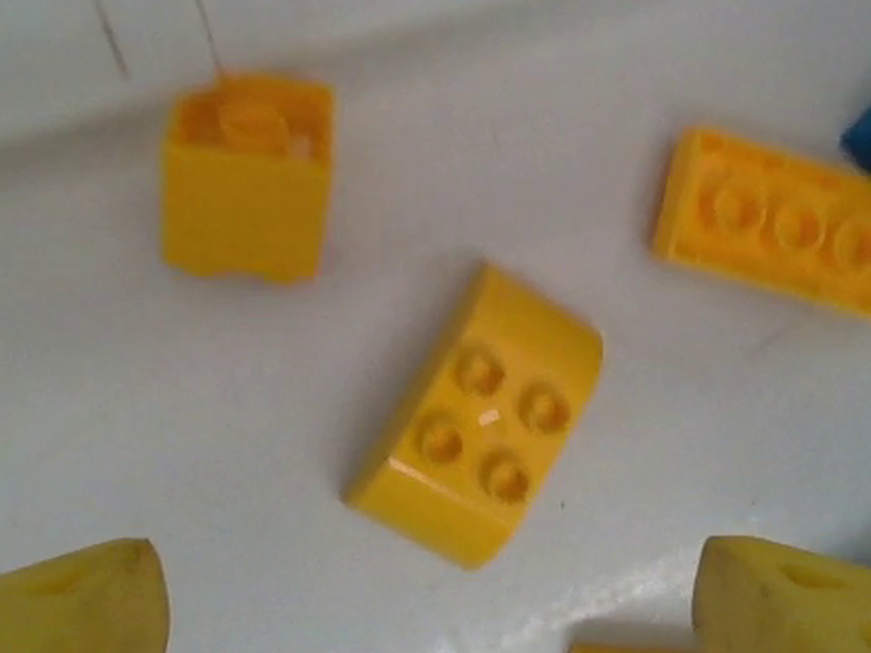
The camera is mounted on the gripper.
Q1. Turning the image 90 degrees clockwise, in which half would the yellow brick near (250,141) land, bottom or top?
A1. top

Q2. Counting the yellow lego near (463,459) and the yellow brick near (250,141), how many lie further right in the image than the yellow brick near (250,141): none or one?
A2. one

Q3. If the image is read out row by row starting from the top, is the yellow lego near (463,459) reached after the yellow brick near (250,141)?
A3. yes

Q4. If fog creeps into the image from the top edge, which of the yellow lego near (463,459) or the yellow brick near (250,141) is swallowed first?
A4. the yellow brick

